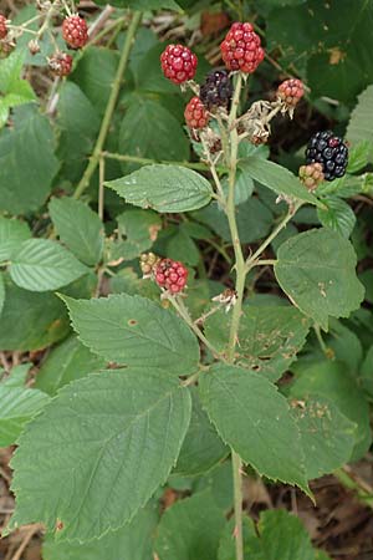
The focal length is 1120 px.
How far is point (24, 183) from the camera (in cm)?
54.9
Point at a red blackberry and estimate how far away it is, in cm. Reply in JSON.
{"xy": [241, 49], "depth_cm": 36.9}
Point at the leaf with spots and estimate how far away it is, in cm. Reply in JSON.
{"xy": [98, 452], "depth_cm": 36.2}
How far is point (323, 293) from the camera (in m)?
0.396
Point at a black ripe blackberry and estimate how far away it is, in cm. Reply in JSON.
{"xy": [328, 153], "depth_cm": 39.2}
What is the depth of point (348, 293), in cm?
40.2
